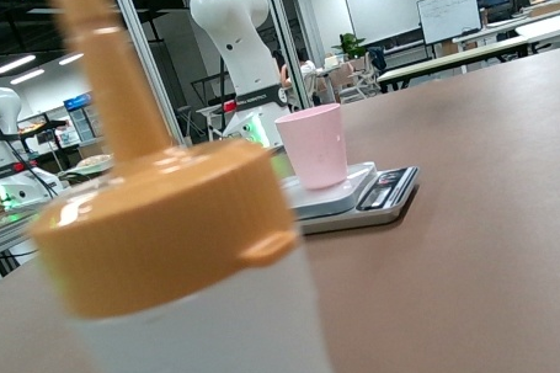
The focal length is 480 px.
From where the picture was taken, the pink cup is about 51.5 centimeters away.
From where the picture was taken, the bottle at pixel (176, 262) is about 8.6 centimeters away.
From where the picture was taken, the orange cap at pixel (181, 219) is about 8.6 centimeters away.
